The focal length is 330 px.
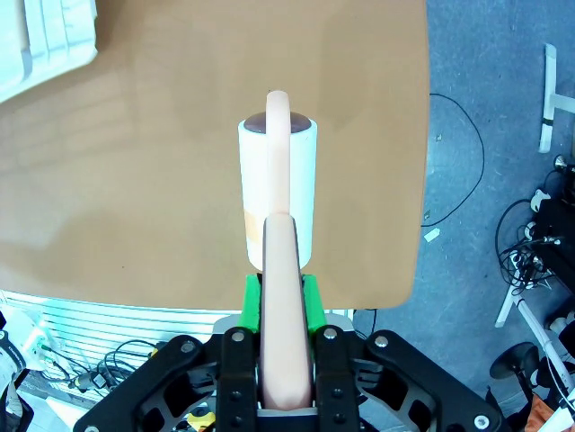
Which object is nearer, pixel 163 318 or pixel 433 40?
pixel 163 318

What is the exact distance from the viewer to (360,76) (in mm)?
360

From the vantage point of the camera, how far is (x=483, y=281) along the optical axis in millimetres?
1459

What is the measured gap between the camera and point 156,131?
0.402 meters

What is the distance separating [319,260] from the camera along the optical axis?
46.7 centimetres

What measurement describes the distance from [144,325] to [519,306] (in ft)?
5.550

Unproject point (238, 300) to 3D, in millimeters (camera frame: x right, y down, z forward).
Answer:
(-79, 124, 505)

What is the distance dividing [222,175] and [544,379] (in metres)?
2.056

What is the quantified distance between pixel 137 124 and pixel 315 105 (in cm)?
24.1

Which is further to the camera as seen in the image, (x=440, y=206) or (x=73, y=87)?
(x=440, y=206)

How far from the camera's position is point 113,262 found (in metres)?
0.494

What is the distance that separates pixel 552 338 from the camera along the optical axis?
5.082 ft

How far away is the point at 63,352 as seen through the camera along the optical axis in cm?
75.7

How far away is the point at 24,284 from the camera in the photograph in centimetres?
54.5

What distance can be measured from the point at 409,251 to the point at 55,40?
62.1cm

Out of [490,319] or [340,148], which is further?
[490,319]

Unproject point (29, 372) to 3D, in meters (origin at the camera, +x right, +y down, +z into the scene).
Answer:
(-0.961, 0.557, 0.832)

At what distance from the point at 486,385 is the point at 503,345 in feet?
1.462

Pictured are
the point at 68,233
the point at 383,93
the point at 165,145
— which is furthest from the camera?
the point at 68,233

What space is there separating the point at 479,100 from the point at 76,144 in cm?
135.2

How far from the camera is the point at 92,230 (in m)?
0.472

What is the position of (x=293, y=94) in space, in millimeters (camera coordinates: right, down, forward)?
(7, -154, 375)

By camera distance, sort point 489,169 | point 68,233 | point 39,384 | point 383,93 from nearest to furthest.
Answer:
point 383,93 → point 68,233 → point 39,384 → point 489,169
